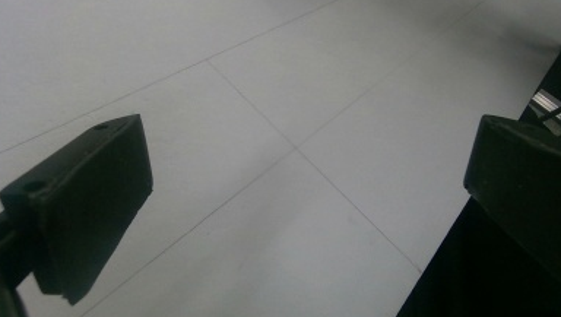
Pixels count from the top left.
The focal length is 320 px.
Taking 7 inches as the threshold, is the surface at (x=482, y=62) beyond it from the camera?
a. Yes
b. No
a. Yes

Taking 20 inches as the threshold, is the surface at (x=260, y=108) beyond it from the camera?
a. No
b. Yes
a. No

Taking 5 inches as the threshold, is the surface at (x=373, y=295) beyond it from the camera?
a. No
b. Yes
b. Yes

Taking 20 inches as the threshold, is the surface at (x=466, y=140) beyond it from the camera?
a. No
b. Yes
a. No

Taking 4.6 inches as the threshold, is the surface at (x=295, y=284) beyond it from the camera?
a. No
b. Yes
b. Yes

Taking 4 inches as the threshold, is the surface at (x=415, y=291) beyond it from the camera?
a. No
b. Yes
b. Yes

